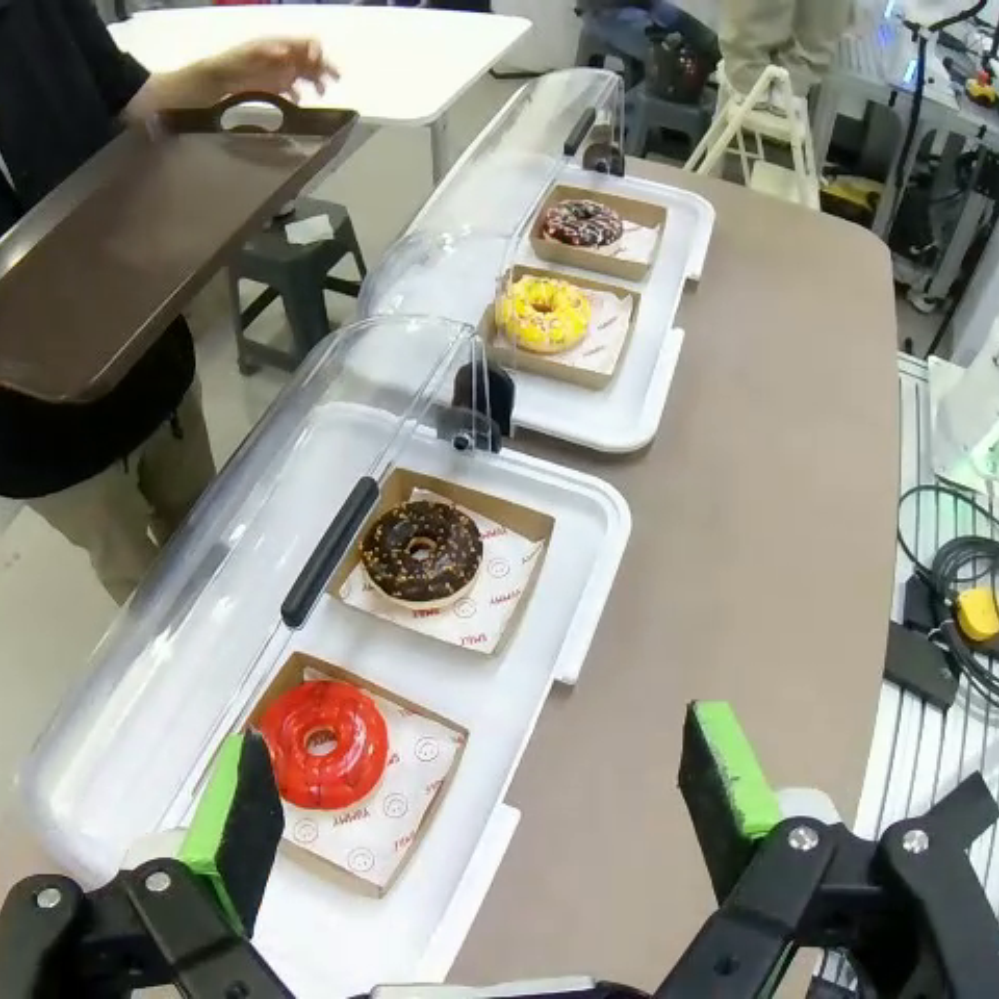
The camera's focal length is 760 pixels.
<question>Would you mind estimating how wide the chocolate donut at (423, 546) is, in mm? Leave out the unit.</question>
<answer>96</answer>
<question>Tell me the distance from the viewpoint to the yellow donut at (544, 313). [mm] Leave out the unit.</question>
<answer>796</answer>
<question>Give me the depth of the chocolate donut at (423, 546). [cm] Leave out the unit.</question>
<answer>60.5</answer>
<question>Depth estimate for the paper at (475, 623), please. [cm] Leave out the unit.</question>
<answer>58.1</answer>
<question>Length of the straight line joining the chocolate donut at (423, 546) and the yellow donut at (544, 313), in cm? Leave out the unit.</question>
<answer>34.1</answer>
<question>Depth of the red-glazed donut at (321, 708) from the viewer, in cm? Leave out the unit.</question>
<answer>52.0</answer>
